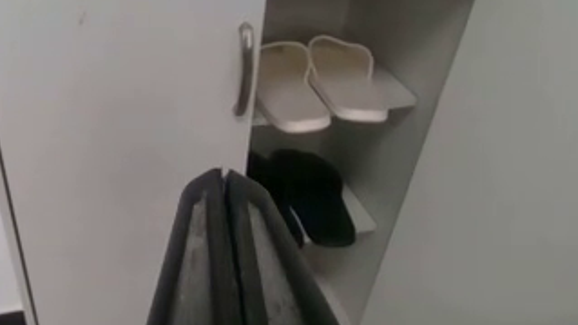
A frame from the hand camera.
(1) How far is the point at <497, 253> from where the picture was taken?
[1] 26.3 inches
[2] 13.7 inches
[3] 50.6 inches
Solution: 1
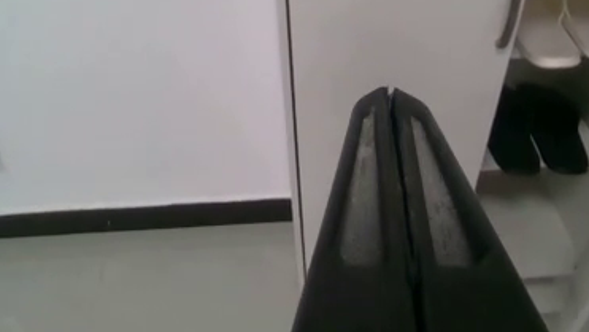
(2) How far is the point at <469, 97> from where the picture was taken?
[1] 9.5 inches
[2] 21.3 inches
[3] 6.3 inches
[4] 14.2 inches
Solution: 2
